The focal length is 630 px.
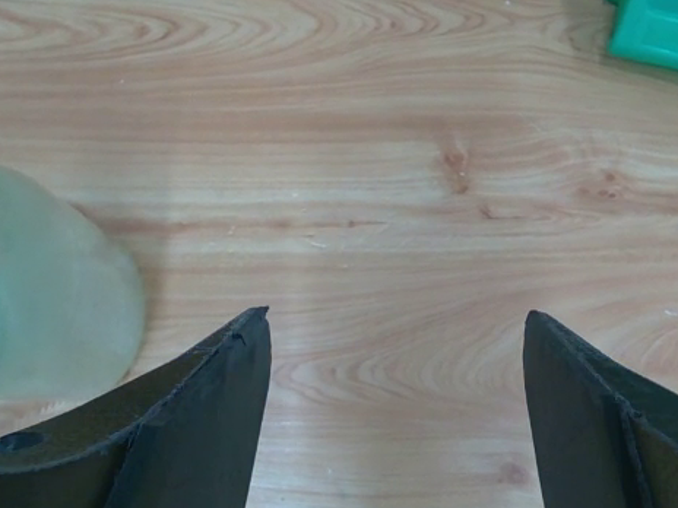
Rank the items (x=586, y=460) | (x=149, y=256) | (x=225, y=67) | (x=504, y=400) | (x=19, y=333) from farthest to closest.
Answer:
1. (x=225, y=67)
2. (x=149, y=256)
3. (x=504, y=400)
4. (x=19, y=333)
5. (x=586, y=460)

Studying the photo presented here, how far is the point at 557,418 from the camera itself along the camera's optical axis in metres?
0.113

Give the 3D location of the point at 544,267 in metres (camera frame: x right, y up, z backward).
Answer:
(0.115, -0.008, -0.344)

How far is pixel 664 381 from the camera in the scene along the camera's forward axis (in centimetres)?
32.8

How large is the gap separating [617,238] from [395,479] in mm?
181

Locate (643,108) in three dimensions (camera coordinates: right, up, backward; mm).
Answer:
(185, 88, -365)

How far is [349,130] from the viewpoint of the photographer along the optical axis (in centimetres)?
36.5

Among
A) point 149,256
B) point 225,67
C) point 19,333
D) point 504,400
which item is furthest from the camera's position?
point 225,67

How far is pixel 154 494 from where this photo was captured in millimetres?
81

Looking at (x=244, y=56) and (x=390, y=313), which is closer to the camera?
(x=390, y=313)

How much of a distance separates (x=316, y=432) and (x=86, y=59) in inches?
9.83

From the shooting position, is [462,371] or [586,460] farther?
[462,371]

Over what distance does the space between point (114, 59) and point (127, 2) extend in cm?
3.8

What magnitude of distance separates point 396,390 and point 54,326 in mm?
165

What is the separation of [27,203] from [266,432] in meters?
0.160

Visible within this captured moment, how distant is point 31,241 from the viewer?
22.9cm

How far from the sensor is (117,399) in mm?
95

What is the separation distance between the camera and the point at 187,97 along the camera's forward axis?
1.219 feet

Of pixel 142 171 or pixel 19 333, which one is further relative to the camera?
pixel 142 171

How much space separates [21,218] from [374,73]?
0.218 meters

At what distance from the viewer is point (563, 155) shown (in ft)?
1.178

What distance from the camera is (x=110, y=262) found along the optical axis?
0.987ft

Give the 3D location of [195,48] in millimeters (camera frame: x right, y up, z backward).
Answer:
(-83, 121, -379)
